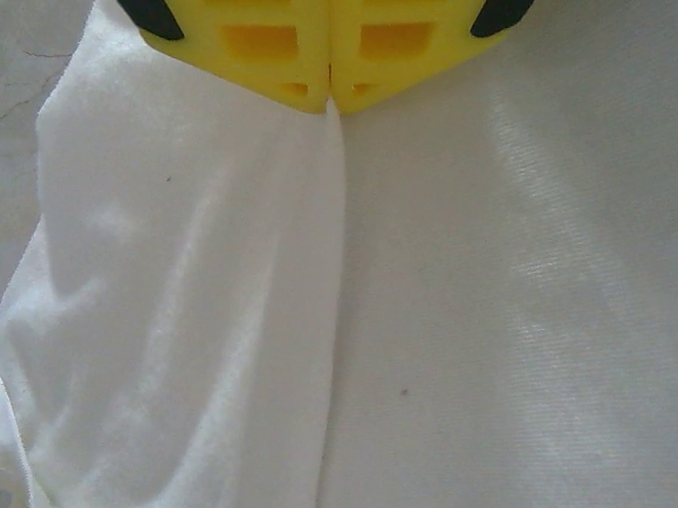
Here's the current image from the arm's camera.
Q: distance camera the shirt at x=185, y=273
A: approximately 0.120 meters
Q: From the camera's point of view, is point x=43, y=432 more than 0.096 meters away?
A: yes
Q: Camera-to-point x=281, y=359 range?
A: approximately 0.104 meters
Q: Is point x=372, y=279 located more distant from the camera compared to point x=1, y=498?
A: no
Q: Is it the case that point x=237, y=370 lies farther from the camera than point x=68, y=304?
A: no
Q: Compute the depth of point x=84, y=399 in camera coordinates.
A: approximately 0.149 meters
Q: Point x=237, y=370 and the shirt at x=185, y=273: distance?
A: approximately 0.029 meters
